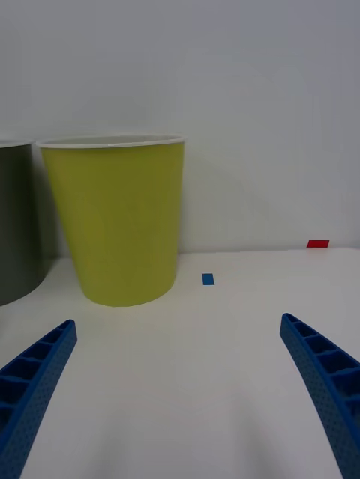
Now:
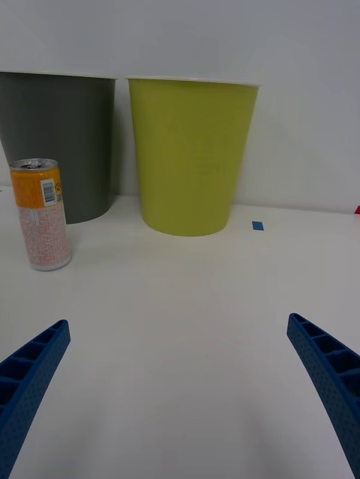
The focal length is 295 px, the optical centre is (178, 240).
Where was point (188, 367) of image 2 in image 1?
out of view
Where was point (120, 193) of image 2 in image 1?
[58, 255]
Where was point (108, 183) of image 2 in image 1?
[39, 252]
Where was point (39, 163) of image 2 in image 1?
out of view
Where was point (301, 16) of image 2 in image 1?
[221, 66]
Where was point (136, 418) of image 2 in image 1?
out of view
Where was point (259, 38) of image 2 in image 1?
[182, 88]
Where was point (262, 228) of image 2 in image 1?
[212, 282]
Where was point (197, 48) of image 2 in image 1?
[120, 101]
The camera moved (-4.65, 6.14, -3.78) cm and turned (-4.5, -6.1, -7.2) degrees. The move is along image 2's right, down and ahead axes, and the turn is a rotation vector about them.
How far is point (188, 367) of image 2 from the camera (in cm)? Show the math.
In image 1: out of view, so can't triangulate
Depth ≈ 26.2 cm
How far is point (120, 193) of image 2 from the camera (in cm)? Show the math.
In image 1: (58, 255)
Lens distortion: small
With the camera's turn undone = (58, 255) rotated by (4.5, 6.1, 7.2) degrees = (94, 219)
Disparity in x = 94 - 120 = -26 px
Pixels from centre = 94 - 178 = -84 px
Depth = (focal length · move right - pixels from centre · move ahead) / disparity = (295 · (-4.65) - (-84) · (-3.78)) / (-26) = (-1371.75 - 317.52) / (-26) = -1689.27 / (-26) = 65.0 cm
